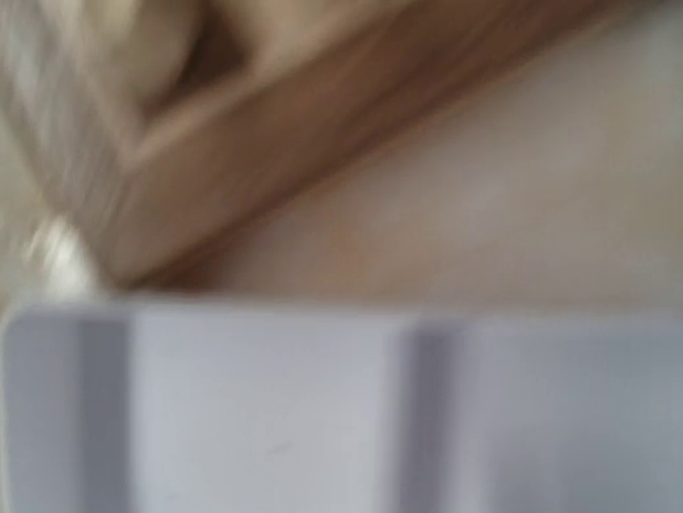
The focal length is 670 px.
- farther object (the spot at pixel (646,218) | the spot at pixel (205,221)): the spot at pixel (646,218)
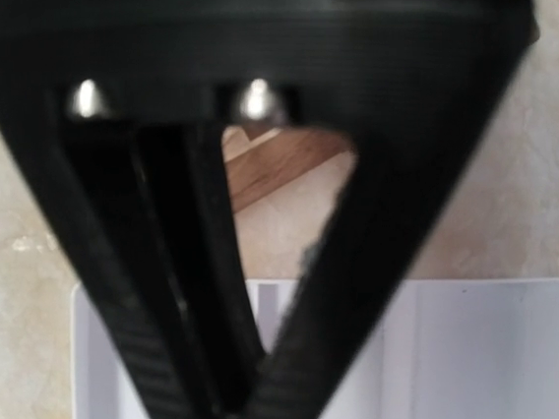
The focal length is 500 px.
- farther object (the spot at pixel (493,369) | the spot at pixel (256,134)): the spot at pixel (493,369)
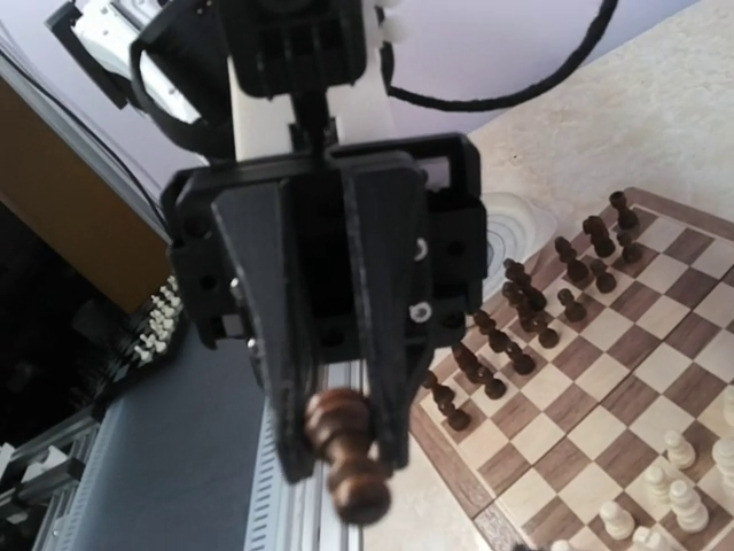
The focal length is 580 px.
- farther object (the spot at pixel (192,195) | the spot at pixel (221,454)): the spot at pixel (221,454)
